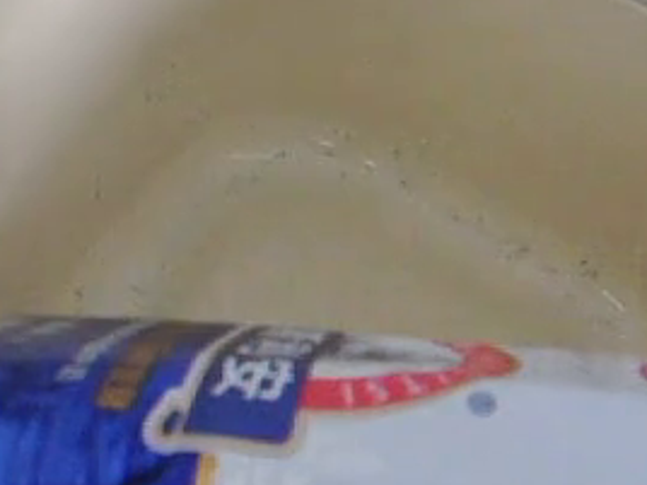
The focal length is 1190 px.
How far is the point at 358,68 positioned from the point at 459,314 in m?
0.071

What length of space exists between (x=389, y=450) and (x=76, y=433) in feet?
0.080

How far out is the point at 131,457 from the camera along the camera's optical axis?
92mm

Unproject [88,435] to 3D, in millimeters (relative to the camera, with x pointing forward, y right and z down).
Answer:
(93, -18, 15)

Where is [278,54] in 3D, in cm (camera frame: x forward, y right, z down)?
(30.1, -1.1, -4.7)

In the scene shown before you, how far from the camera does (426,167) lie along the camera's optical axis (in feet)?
1.081

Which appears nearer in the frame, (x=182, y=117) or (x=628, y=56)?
(x=628, y=56)

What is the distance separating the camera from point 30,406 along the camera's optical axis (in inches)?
3.76

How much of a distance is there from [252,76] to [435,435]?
0.730ft

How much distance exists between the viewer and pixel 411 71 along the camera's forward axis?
11.97 inches

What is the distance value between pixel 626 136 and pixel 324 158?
0.085 meters

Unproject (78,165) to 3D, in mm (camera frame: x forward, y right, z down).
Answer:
(263, -53, -17)

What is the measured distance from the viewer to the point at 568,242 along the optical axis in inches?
12.82

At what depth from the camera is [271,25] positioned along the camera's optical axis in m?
0.288

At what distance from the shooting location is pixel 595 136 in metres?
0.295

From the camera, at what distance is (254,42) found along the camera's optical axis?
29.1cm

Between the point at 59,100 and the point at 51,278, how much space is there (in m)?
0.055

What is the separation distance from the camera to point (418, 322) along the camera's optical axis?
315mm

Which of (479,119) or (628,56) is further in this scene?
(479,119)

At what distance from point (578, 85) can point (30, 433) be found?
215mm
